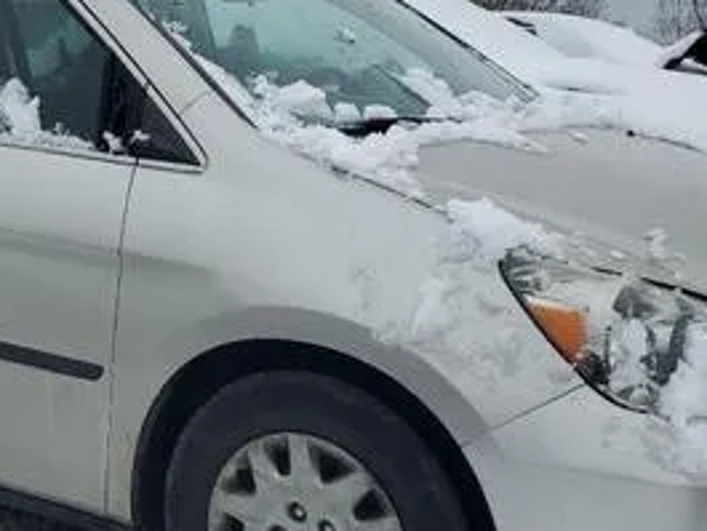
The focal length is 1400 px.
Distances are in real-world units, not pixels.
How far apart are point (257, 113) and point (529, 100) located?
3.76 feet

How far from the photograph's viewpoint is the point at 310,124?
3304 millimetres

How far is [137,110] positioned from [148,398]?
0.68 meters

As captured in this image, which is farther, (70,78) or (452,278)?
(70,78)

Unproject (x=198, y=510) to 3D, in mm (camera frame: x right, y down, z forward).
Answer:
(-349, 556, 3135)

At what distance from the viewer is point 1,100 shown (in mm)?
3495

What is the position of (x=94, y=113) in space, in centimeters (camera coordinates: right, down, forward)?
(-62, -37, 335)

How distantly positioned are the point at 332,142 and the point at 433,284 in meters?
0.46

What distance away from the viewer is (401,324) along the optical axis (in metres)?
2.87

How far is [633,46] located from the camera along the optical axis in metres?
10.6

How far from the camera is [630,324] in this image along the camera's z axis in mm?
2830

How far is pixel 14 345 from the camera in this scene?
3.34 meters

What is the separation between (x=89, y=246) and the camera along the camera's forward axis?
10.6 ft

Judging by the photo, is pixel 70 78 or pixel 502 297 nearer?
pixel 502 297

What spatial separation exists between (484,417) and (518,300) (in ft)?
0.80

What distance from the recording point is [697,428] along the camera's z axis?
2.76 m

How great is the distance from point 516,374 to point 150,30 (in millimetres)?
1248

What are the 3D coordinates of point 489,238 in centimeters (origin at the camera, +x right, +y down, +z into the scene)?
(27, -5, 288)

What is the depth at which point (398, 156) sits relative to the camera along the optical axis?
315 centimetres

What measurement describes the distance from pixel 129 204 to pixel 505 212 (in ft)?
2.82
